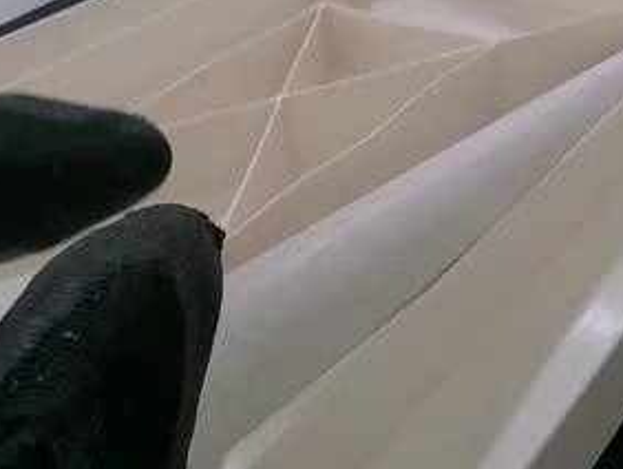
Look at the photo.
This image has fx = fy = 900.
Input: What's the camera depth reading for the surface at (182, 394)?
(A) 1.1 in
(B) 2.4 in
(C) 1.7 in
(D) 3.6 in
Output: (D) 3.6 in
Input: How far is the surface at (182, 394) away from the surface at (465, 436)?
(A) 10.0 in
(B) 3.4 in
(C) 5.8 in
Output: (C) 5.8 in
Input: The surface at (215, 310) or the surface at (476, 445): which one is nearer the camera?
(A) the surface at (215, 310)
(B) the surface at (476, 445)
Output: (A) the surface at (215, 310)
Input: Depth-wise, how much farther is the surface at (465, 436) than the surface at (7, 211)?
(A) 1.4 in
(B) 2.6 in
Output: (B) 2.6 in
